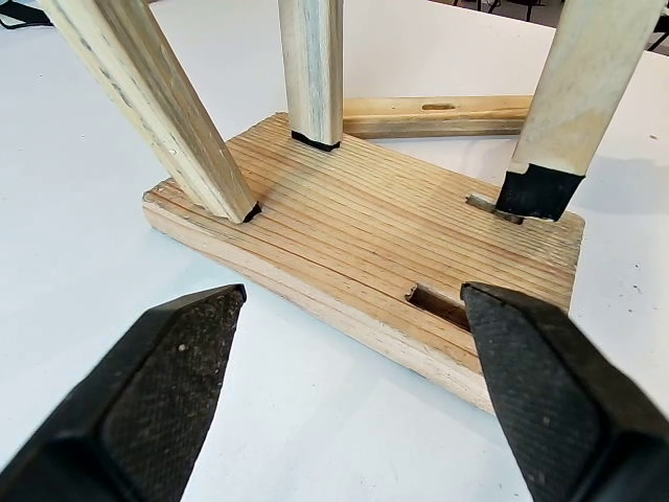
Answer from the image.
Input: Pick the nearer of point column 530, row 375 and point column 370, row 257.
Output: Point column 530, row 375
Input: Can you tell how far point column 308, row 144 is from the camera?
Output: 23.1 centimetres
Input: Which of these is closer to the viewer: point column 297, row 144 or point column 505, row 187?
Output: Point column 505, row 187
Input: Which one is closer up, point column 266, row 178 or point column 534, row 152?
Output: Point column 534, row 152
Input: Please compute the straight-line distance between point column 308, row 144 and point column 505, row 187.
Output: 13.5 centimetres
